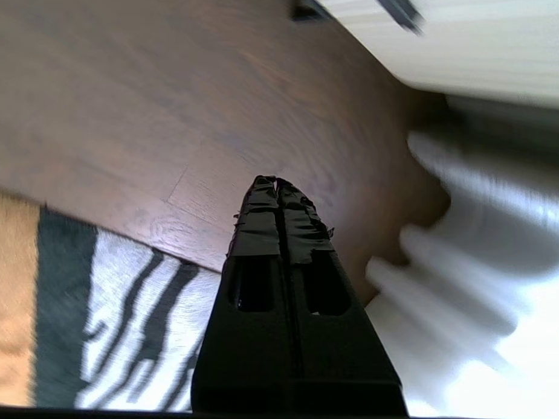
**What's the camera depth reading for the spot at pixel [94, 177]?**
0.57 metres

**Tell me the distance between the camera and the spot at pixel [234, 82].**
0.63 metres

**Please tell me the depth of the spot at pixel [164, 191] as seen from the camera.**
0.63 metres

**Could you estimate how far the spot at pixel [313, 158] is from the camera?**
0.75 metres

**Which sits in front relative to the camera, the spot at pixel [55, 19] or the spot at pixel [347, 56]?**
The spot at pixel [55, 19]

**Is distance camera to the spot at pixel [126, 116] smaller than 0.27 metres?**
No

